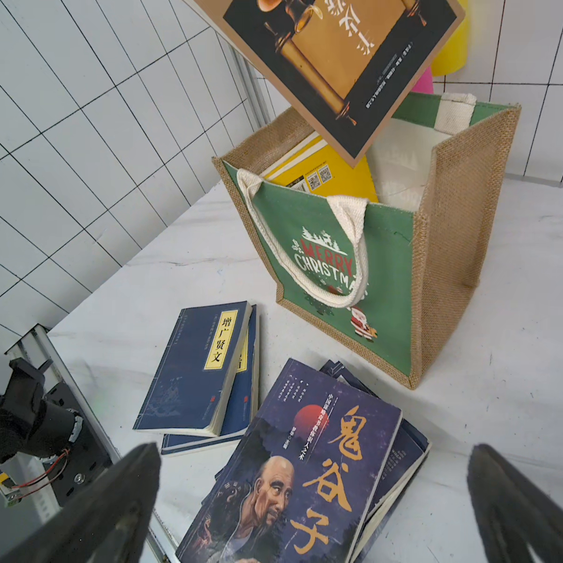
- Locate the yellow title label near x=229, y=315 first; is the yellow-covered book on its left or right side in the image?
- right
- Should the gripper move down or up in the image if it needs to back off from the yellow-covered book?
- down
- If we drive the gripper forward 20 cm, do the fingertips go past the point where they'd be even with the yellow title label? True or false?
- false
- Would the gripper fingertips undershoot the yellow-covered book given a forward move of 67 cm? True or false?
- false
